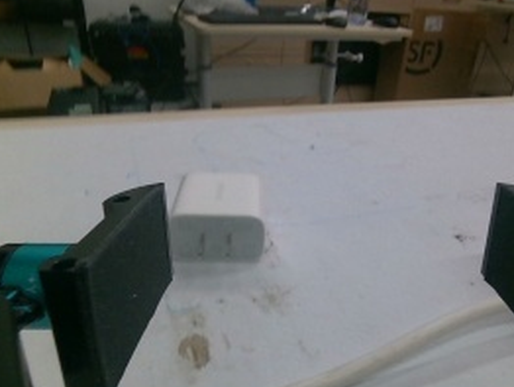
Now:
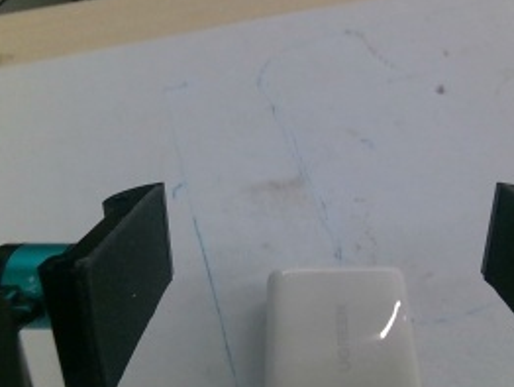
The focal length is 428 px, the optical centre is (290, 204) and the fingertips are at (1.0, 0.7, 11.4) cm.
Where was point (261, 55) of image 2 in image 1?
[198, 134]
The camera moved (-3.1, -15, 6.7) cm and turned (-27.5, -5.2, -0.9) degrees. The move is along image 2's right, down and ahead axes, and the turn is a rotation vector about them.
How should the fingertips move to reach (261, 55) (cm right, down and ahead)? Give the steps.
In image 1: (198, 134)
Lens distortion: small
Corrected for the turn = (198, 134) rotated by (27.5, 5.2, 0.9) degrees = (226, -114)
Disparity in y = -114 - 55 = -169 px
Pixels from centre = -114 - 204 = -318 px
Depth = (focal length * move down - pixels from centre * move ahead) / disparity = (428 * (-15) - (-318) * 6.7) / (-169) = (-6420 - (-2130.6)) / (-169) = -4289.4 / (-169) = 25.4 cm
Right of the camera = (x - centre x) * depth / focal length = (261 - 290) * 25.4 / 428 = -1.7 cm
Down from the camera = (y - centre y) * depth / focal length = (55 - 204) * 25.4 / 428 = -8.8 cm
Offset = (right, down, depth) - fingertips = (-1.7, -8.8, 25.4) - (1.0, 0.7, 11.4) = (-2.7, -9.5, 14.0) cm
If I closed now, would that point be between the fingertips? no
